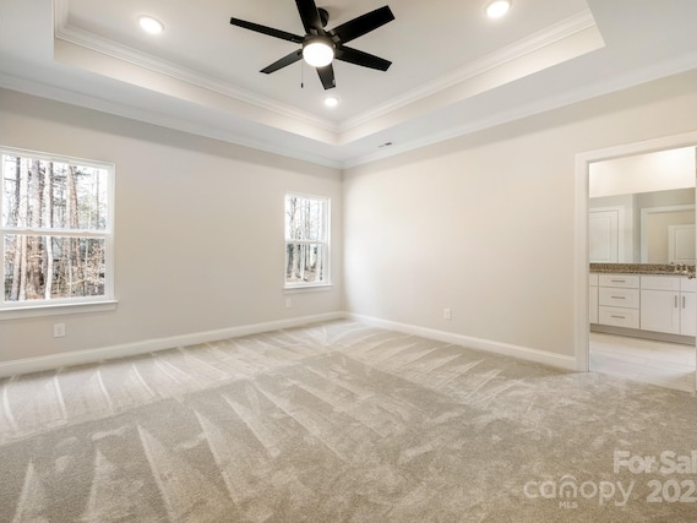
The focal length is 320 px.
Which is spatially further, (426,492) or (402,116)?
(402,116)

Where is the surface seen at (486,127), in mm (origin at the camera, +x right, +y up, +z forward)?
(1649, 1589, 3839)

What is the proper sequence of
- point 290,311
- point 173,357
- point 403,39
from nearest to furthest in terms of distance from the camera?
1. point 403,39
2. point 173,357
3. point 290,311

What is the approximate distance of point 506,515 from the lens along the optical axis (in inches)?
56.2

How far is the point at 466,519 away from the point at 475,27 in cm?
335

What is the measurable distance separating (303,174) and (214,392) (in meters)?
3.56

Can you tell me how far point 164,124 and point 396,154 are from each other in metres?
3.08

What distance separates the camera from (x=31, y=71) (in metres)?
2.88

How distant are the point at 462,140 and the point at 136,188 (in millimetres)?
3928

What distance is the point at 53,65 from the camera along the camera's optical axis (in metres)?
2.77

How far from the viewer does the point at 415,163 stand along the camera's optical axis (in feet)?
15.1

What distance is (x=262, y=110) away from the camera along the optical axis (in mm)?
3950

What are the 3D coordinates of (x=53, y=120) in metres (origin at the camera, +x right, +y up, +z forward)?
(-2.92, 1.39, 3.18)

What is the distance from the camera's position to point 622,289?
453 cm

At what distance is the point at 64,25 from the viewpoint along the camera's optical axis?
264 centimetres

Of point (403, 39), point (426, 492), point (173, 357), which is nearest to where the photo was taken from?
point (426, 492)

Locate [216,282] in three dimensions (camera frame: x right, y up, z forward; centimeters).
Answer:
(-175, -28, 427)

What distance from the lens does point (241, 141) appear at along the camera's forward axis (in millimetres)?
4443

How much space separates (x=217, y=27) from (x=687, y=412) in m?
4.69

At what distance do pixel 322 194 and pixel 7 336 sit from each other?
13.5ft

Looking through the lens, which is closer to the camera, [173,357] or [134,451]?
[134,451]

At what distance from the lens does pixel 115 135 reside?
11.5ft

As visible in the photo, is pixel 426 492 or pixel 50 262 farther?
pixel 50 262
